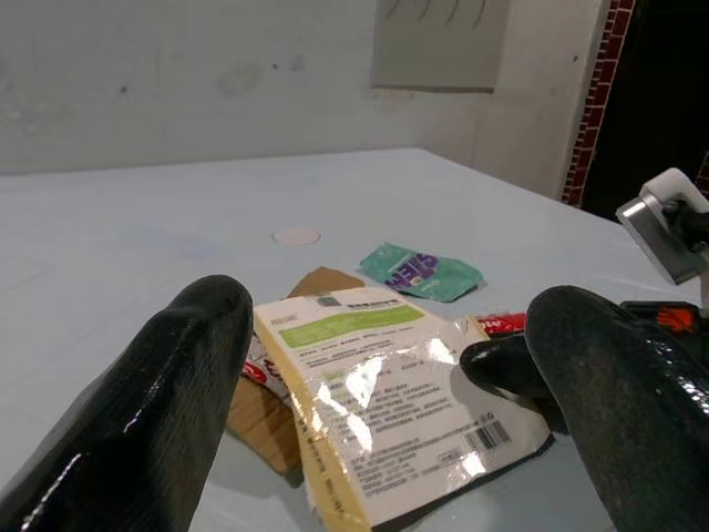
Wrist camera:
If you measured from the camera, would point x=584, y=444 or point x=448, y=93 be closer?
point x=584, y=444

What's the depth to point x=166, y=285? I need it in inches. Number only.
14.7

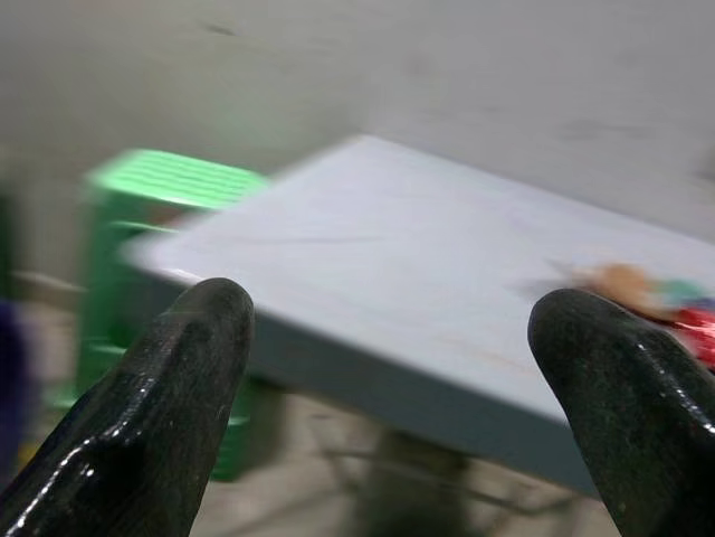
If you measured from the camera, would point x=597, y=417 or point x=446, y=329 be closer?
point x=597, y=417

What's the depth to point x=228, y=163? I need it in inches. Number only.
41.1

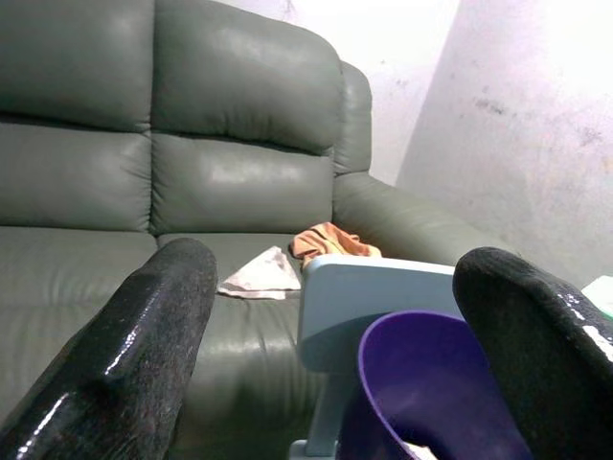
If you measured from the camera, would point x=397, y=231 or point x=520, y=383 be closer?
point x=520, y=383

What's the depth to point x=68, y=232? I need it in inches. Number only.
32.4

